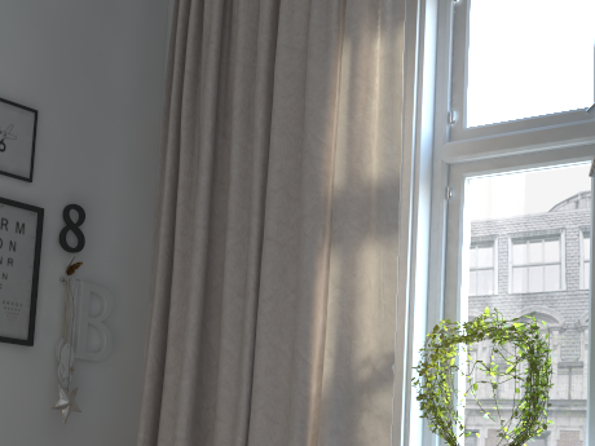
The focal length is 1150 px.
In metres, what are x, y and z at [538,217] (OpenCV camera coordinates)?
(0.63, -0.01, 3.08)

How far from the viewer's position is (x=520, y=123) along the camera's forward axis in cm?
314

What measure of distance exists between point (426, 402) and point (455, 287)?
0.34 metres

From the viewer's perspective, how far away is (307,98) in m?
3.13

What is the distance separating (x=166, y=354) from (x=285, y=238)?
51cm

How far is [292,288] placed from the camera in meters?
3.09

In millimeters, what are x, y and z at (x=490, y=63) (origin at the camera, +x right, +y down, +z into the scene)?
(534, -437, 3270)

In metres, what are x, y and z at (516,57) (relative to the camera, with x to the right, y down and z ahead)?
(0.60, -0.45, 3.22)

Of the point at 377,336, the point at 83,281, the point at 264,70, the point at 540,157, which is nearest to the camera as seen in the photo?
the point at 377,336

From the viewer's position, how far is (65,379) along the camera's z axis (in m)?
3.38

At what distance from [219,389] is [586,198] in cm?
110

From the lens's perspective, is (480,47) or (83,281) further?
(83,281)

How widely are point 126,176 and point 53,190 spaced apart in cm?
31

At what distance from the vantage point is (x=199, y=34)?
11.6 feet

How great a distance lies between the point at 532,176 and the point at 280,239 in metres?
0.69

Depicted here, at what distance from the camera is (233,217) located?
325cm

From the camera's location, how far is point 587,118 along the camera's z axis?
3.03 metres

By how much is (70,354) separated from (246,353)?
2.05 ft

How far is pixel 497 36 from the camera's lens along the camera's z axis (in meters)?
3.27

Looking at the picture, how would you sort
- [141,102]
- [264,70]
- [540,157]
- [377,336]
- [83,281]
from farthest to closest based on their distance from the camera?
1. [141,102]
2. [83,281]
3. [264,70]
4. [540,157]
5. [377,336]

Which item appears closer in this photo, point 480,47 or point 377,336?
point 377,336

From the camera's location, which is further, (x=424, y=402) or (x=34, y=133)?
(x=34, y=133)

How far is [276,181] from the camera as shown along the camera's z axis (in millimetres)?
3155
